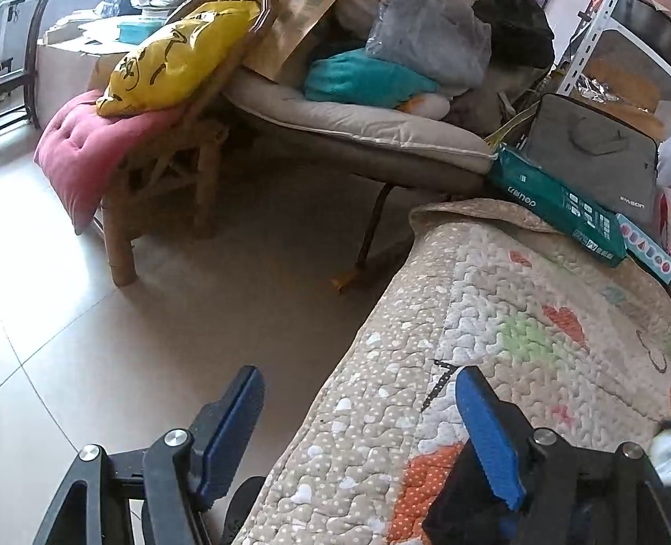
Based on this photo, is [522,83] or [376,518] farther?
[522,83]

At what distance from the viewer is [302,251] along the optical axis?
0.872 metres

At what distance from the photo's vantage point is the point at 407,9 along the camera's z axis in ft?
1.618

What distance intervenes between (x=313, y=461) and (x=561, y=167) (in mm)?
831

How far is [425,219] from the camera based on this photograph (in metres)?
0.554

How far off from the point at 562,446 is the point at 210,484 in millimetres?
86

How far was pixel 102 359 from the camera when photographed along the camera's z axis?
0.494 m

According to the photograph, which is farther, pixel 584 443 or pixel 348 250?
pixel 348 250

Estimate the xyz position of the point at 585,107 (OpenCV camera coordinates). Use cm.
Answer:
(66.6, -46.2, 61.0)

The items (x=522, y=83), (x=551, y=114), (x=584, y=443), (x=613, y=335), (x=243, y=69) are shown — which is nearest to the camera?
(x=584, y=443)

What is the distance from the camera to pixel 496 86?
787 mm

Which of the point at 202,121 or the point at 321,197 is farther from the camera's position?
the point at 321,197

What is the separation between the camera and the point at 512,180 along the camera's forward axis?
1.716 feet

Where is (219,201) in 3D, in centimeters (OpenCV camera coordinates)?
(-35.4, -21.6, 93.4)

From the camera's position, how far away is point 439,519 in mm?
166

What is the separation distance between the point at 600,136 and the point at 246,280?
985 mm

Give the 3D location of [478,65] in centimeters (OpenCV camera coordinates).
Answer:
(34.7, -52.9, 64.6)

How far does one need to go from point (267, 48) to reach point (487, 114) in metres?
0.567

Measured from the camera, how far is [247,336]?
63.9cm

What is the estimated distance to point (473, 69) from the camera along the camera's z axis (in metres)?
0.638

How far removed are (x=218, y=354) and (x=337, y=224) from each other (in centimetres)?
56.8

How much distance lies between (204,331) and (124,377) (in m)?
0.194

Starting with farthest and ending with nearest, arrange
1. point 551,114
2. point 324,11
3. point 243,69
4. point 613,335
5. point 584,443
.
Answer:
1. point 551,114
2. point 243,69
3. point 324,11
4. point 613,335
5. point 584,443
